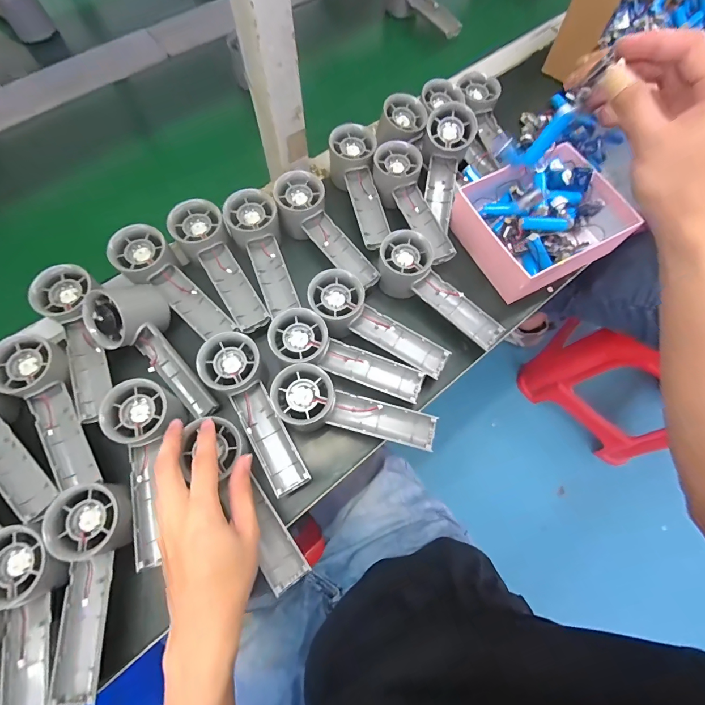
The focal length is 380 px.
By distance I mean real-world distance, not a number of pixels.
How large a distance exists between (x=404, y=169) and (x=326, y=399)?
296 millimetres

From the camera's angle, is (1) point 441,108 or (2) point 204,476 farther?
(1) point 441,108

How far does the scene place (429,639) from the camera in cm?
36.0

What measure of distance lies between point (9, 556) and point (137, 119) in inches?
41.74

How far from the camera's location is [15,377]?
1.134 ft

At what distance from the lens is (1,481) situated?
0.334 m

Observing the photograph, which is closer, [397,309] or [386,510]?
[397,309]

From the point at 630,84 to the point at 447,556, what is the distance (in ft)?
1.586

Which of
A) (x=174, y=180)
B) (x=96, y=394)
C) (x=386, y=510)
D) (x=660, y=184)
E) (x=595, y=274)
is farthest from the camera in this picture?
(x=174, y=180)

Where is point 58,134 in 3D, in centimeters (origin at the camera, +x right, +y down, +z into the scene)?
(-70.2, -52.2, 89.8)

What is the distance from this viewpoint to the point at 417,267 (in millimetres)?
407

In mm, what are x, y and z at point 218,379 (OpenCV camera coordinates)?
(-126, 25, 354)

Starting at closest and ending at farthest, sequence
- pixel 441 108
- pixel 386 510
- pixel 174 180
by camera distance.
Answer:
pixel 441 108, pixel 386 510, pixel 174 180

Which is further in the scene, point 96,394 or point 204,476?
point 96,394

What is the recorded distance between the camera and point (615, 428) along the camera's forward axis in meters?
0.971

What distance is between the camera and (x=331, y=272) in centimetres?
38.8

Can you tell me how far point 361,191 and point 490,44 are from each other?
55.2cm

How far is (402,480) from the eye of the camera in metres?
0.547

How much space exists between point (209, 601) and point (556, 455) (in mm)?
1127

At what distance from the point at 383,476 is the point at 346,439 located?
17.9 cm

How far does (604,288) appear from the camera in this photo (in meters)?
0.680

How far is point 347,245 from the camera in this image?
43.1cm

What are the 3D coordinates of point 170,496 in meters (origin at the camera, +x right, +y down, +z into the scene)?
(-0.136, 0.108, 0.281)
